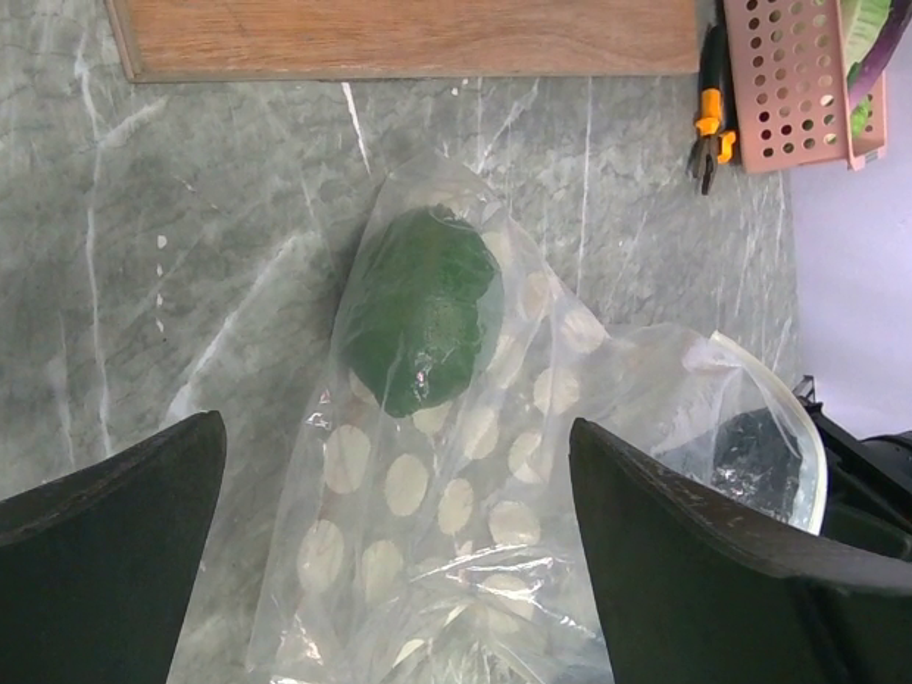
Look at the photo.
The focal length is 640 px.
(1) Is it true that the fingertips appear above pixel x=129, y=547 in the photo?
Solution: yes
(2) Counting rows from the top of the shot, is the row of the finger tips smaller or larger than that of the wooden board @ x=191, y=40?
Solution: larger
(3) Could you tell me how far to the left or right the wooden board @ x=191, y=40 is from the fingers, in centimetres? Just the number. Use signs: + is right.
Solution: -7.3
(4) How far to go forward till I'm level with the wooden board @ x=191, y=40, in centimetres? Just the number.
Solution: 13.6
